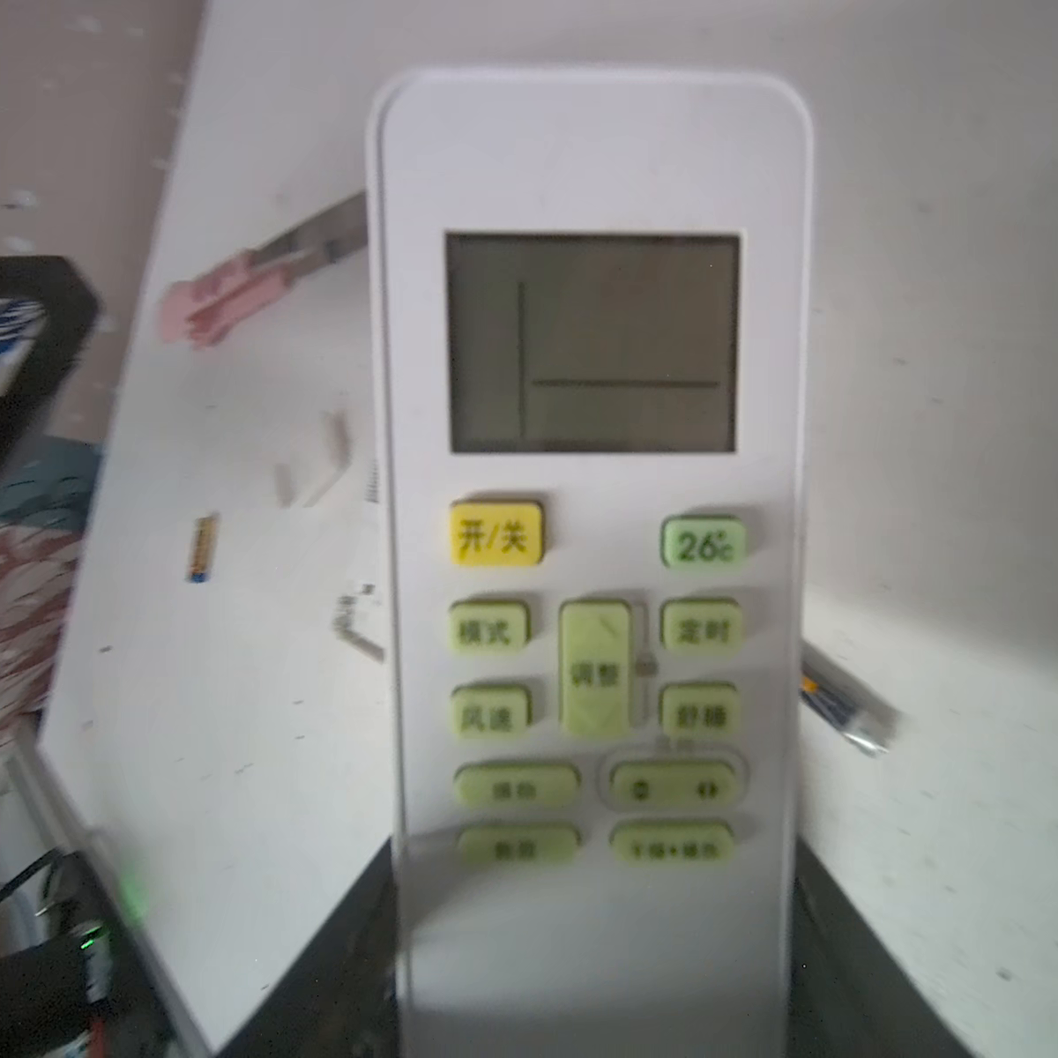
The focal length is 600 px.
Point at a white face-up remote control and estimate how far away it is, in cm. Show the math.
Pixel: (592, 211)
Endpoints: (389, 563), (800, 563)
Span in the image = 800 - 389 = 411 px
Real span ≈ 5.1 cm
Distance from the camera = focal length × real span / span in the image = 600 × 5.1 / 411 = 7.4 cm
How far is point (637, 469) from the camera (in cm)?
7.2
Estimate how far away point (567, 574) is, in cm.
7.4
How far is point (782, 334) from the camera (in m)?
0.070
